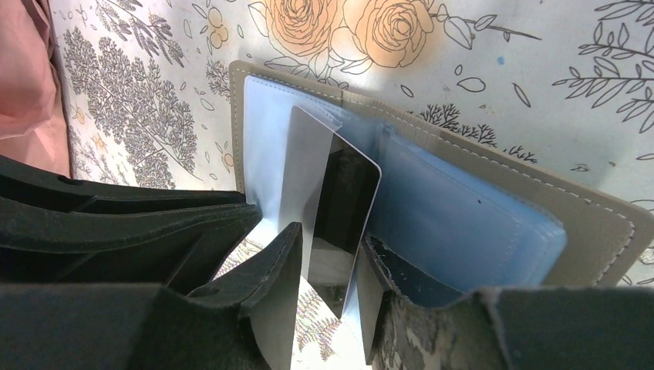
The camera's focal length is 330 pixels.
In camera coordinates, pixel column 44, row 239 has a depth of 9 cm.
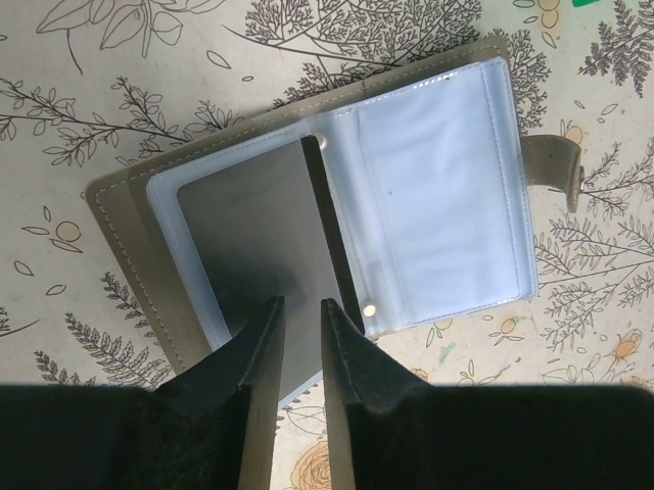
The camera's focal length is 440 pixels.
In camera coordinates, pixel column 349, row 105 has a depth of 15 cm.
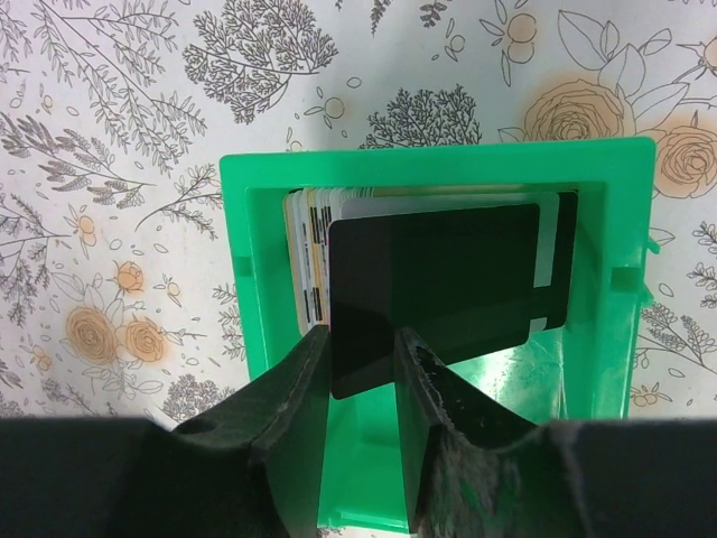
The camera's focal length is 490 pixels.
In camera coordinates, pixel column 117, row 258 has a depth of 28 cm.
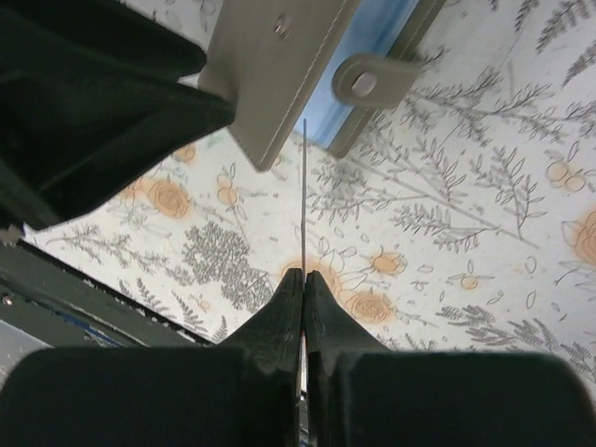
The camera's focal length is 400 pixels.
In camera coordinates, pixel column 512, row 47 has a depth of 16 cm.
